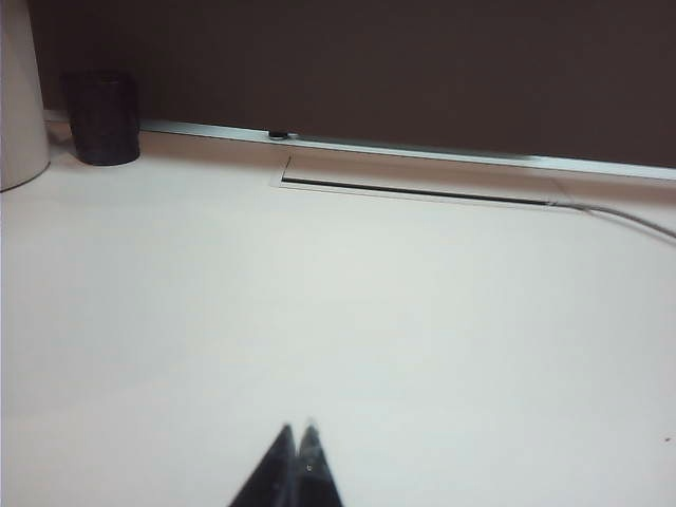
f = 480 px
Where would you grab the white cylinder seen at <19, 95>, its right or left side, to pull it out toward the nearest side edge of the image?
=> Left.
A vertical line starts at the photo's centre and slides sideways. To cross the black cup before reaching a side edge, which way should it slide, left or right?
=> Left.
Trimming one side off the image so that the white cylinder seen at <19, 95> stays in, which side goes, the right or left?
=> Right.
